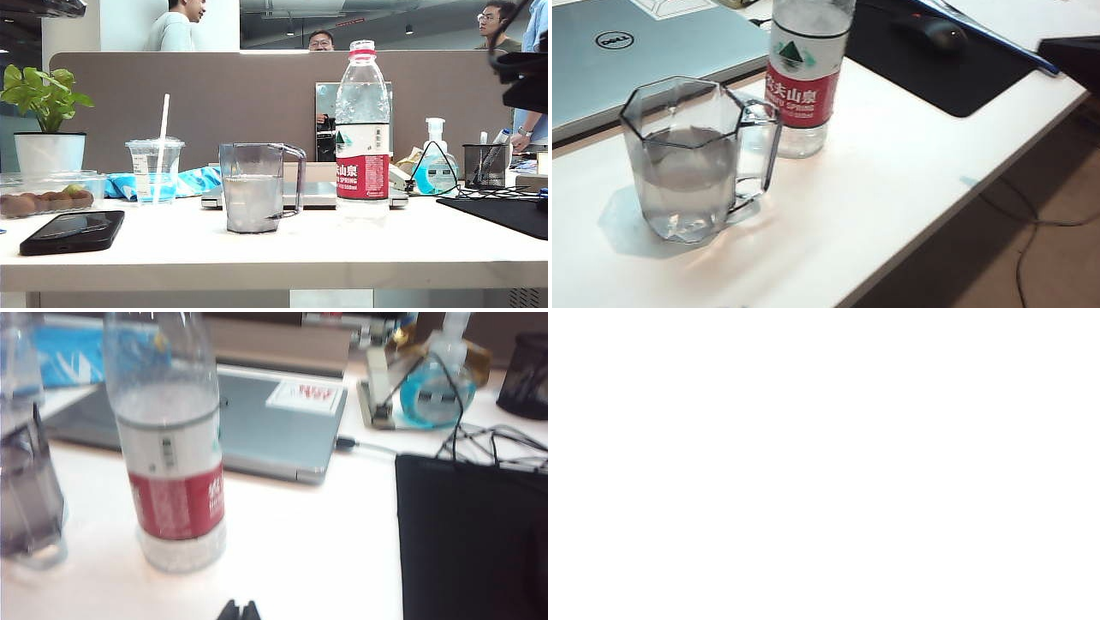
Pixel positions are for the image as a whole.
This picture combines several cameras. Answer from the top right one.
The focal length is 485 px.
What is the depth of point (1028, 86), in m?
0.593
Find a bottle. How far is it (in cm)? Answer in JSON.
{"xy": [810, 28], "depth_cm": 37.0}
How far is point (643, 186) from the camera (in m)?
0.324
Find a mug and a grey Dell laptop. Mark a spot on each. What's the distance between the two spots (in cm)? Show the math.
Mug: pixel (692, 158), depth ≈ 30.0 cm
Grey Dell laptop: pixel (577, 60), depth ≈ 49.7 cm
Gap in the image plane ≈ 17.6 cm
Depth gap = 49.7 − 30.0 = 19.7 cm
Total distance = √(gap in the image plane² + depth gap²) = √(17.6² + 19.7²) = 26.4 cm
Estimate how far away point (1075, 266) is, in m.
1.318
